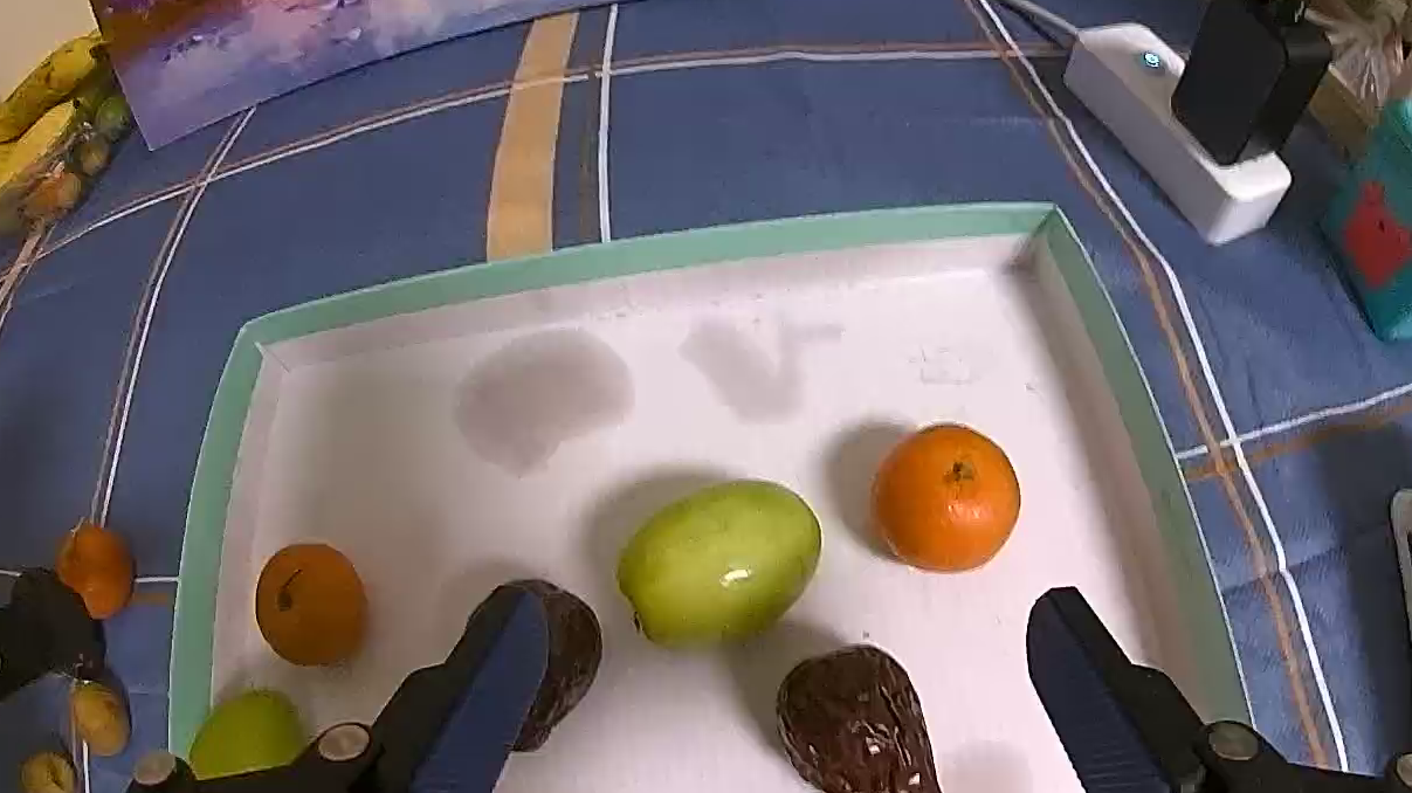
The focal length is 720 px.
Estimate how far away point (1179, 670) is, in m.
0.168
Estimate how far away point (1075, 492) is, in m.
0.201
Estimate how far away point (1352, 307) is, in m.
0.235
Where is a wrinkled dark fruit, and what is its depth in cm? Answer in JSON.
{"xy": [853, 728], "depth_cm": 14.6}
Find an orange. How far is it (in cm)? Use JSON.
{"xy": [944, 501], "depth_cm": 16.9}
